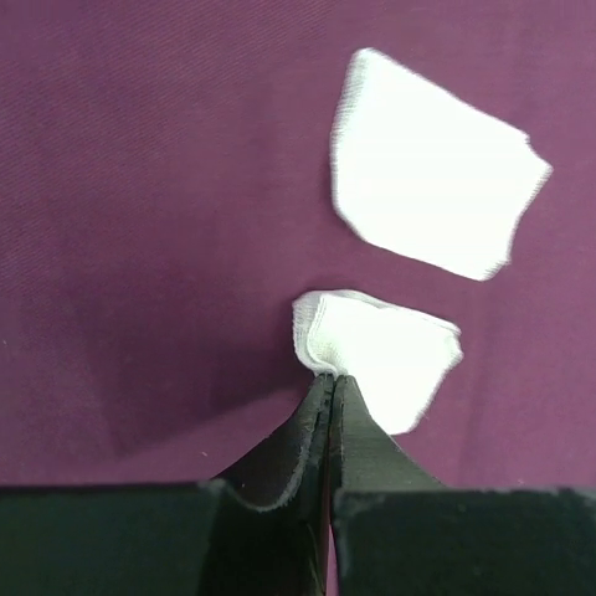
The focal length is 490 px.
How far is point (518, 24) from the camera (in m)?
0.140
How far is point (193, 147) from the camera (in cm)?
11.2
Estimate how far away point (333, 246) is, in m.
0.139
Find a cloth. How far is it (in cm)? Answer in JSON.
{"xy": [435, 179], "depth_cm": 14.7}
